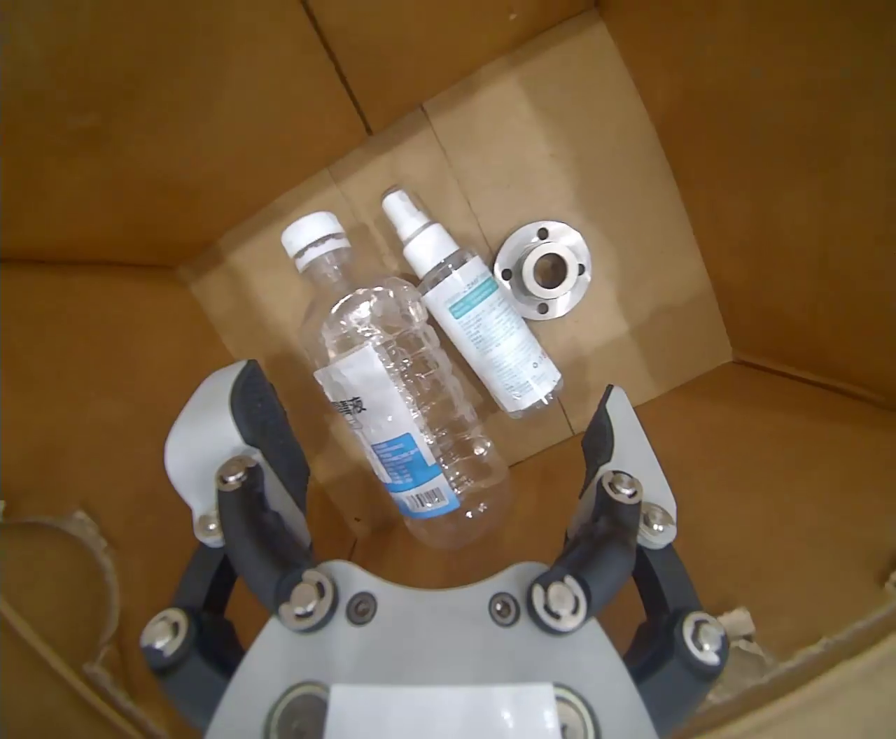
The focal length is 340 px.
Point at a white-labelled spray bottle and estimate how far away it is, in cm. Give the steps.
Location: (476, 313)
Edge pixels: (387, 191), (545, 405)
Size in the image = √((545 - 387)² + (405 - 191)²) = 266 px
Physical size ≈ 14.6 cm
Depth = focal length × physical size / size in the image = 340 × 14.6 / 266 = 18.7 cm
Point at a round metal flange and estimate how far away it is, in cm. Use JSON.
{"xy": [542, 271], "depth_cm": 19.7}
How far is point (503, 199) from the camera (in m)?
0.191
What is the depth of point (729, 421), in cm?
16.3
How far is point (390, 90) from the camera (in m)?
0.159
